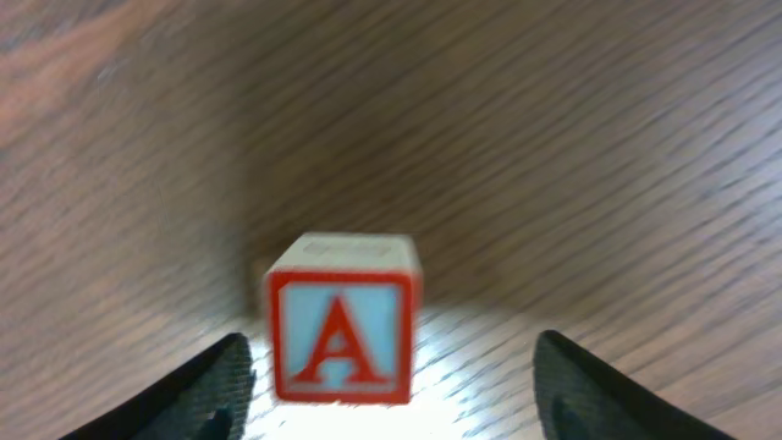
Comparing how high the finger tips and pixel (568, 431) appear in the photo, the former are higher.
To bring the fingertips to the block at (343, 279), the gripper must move 8 mm to the left, 29 mm up and 7 mm back.
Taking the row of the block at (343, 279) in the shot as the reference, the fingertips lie below it.
